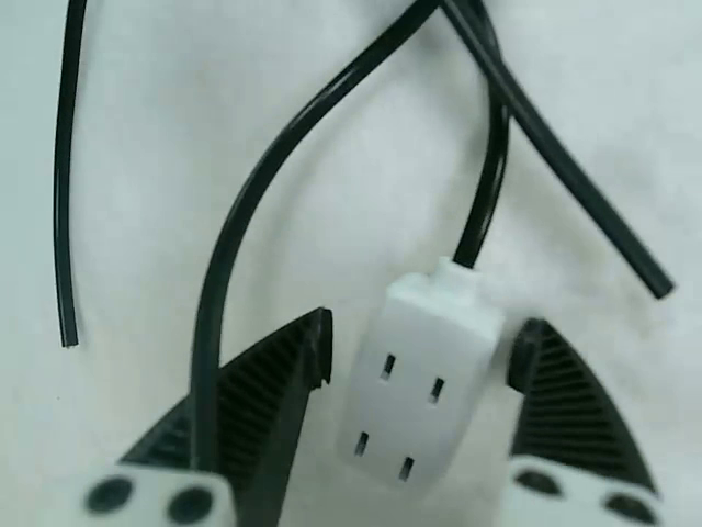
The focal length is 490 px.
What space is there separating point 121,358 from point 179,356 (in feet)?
0.10

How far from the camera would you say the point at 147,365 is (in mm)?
189

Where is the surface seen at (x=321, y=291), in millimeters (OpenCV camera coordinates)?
(-12, 8, 151)

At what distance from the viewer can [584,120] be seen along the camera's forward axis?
11.5 cm

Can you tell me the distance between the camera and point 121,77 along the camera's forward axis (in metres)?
0.17

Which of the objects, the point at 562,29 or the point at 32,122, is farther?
the point at 32,122

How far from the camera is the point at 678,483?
117mm

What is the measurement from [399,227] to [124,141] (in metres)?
0.11

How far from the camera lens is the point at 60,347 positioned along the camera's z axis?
0.690ft

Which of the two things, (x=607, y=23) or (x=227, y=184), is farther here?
(x=227, y=184)

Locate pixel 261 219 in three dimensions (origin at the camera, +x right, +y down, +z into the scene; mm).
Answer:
(-32, -14, 158)

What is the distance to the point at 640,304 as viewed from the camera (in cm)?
11.8

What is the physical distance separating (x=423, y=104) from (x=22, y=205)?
0.582 ft

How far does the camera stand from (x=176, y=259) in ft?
0.57

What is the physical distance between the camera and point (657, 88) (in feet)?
0.35

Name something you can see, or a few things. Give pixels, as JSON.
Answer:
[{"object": "outlet socket", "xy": [412, 378]}]

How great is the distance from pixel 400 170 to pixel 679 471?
0.328 feet

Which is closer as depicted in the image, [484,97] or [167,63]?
[484,97]
